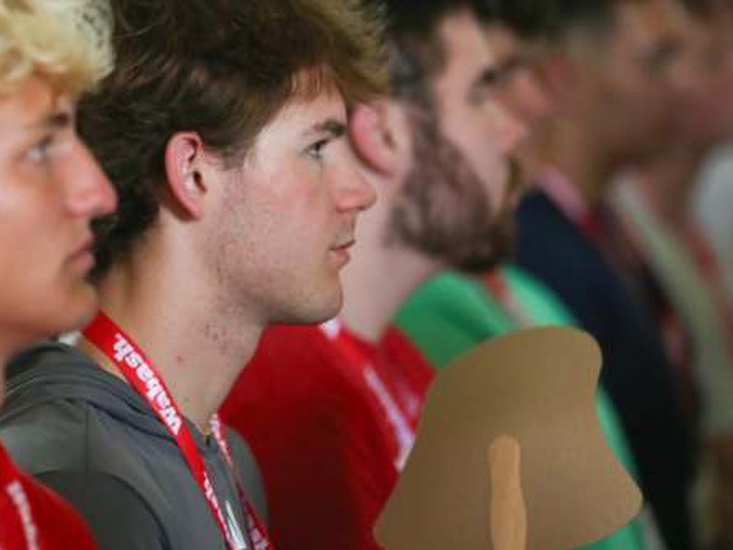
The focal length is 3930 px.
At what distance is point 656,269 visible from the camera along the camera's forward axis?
930cm

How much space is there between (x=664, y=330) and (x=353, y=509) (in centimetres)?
417

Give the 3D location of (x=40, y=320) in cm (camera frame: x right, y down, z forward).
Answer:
(-29, 4, 355)

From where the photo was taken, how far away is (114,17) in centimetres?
443

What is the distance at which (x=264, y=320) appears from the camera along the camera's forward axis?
442cm

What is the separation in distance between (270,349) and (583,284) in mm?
2924

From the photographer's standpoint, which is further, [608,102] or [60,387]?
[608,102]

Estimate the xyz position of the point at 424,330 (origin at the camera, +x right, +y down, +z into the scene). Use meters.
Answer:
(0.09, 0.09, 6.14)

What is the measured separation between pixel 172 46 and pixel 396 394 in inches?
42.9

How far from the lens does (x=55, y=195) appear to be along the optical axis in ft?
11.8

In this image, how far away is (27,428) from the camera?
155 inches

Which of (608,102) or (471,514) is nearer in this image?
(471,514)

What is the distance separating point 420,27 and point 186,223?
1.65 meters

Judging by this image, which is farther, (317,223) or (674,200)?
(674,200)

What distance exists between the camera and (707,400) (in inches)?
377

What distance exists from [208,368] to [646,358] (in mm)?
3963

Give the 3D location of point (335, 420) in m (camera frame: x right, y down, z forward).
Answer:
(-0.04, 0.18, 4.94)

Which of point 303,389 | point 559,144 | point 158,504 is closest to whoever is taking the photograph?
point 158,504

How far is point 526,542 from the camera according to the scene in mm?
4113

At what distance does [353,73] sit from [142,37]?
38 centimetres

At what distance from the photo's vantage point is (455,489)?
4.10 m

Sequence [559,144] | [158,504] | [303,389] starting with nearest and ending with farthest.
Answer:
[158,504]
[303,389]
[559,144]

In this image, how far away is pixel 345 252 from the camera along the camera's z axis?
4.54 metres
